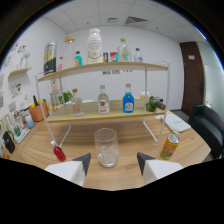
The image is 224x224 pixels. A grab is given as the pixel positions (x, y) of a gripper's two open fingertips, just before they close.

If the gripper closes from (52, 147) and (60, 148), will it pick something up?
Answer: Yes

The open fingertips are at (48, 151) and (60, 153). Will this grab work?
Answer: No

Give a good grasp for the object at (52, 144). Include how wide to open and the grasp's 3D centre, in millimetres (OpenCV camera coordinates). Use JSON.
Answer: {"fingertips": [[51, 147], [60, 148]], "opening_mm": 46, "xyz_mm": [-213, 135, 260]}

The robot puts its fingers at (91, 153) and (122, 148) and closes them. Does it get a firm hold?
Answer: No

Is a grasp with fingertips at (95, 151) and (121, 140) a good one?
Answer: Yes

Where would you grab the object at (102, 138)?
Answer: [[92, 143], [120, 140]]

